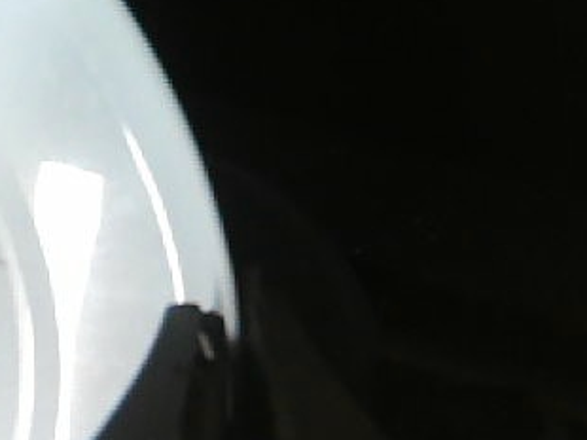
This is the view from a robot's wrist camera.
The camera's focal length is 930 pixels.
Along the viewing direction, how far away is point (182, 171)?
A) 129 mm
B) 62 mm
A
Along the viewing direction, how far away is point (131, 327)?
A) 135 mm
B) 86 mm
A
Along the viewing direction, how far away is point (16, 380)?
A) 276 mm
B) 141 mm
B
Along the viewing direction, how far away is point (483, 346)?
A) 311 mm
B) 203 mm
B
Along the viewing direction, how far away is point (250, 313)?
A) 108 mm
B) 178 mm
A
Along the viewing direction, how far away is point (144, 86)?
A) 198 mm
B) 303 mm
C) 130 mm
C
